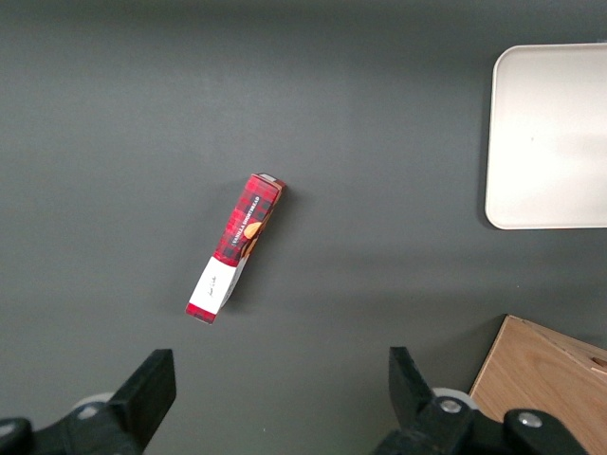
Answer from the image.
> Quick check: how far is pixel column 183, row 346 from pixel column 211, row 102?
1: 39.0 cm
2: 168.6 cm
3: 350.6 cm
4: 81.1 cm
1
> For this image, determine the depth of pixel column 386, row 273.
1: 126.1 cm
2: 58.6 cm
2
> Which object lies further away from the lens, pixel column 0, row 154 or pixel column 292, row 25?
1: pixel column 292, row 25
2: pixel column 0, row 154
1
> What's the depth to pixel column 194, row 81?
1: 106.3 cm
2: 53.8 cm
2
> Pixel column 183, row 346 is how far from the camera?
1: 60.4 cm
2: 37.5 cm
1
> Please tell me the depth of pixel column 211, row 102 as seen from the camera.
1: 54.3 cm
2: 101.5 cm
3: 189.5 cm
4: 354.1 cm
1
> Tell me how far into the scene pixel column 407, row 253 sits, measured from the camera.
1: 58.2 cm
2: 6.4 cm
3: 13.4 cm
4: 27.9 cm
1
